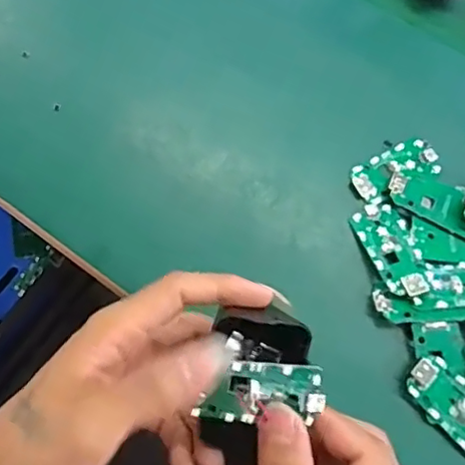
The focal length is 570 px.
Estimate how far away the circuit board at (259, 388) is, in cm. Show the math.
Opposite edges: (202, 400), (324, 409)
Real size ≈ 5.4 cm
Size in pixels = √((324 − 202)² + (409 − 400)²) = 122 px
Depth = focal length × real size ÷ size in pixels = 570 × 5.4 ÷ 122 = 25.2 cm
